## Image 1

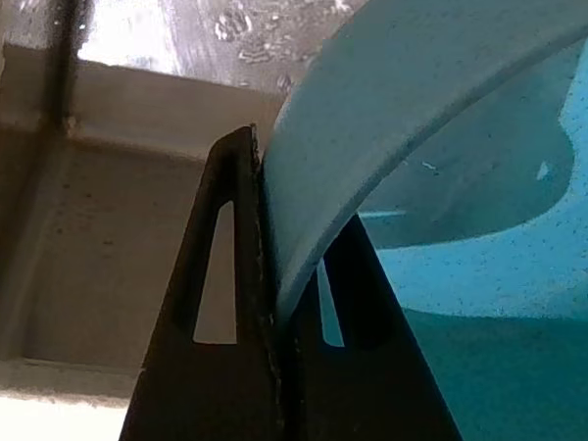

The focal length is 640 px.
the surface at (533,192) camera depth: 16 centimeters
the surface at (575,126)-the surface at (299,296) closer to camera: the surface at (299,296)
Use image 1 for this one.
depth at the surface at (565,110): 15 centimeters
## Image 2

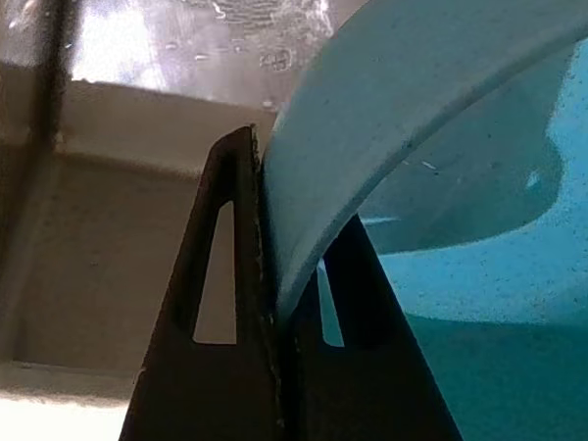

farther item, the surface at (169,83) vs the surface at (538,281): the surface at (169,83)
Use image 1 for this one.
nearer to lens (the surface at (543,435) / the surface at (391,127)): the surface at (391,127)
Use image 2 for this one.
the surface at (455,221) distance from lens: 17 centimeters
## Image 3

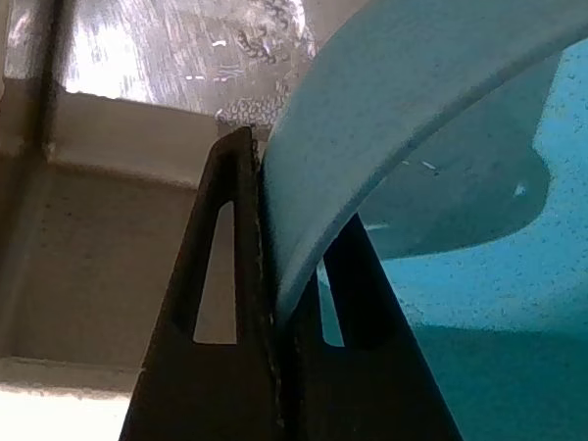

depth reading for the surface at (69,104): 40 centimeters
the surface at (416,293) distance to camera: 16 centimeters
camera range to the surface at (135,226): 38 centimeters
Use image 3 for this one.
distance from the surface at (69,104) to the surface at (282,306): 36 centimeters
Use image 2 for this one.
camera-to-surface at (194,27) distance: 39 centimeters
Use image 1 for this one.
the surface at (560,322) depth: 16 centimeters
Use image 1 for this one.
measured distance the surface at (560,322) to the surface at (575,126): 5 centimeters
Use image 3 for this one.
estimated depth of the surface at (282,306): 9 centimeters
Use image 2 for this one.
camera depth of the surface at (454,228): 18 centimeters
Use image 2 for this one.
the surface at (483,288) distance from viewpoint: 18 centimeters
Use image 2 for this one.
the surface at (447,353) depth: 18 centimeters
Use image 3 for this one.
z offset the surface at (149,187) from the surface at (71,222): 7 centimeters
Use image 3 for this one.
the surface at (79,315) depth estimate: 29 centimeters
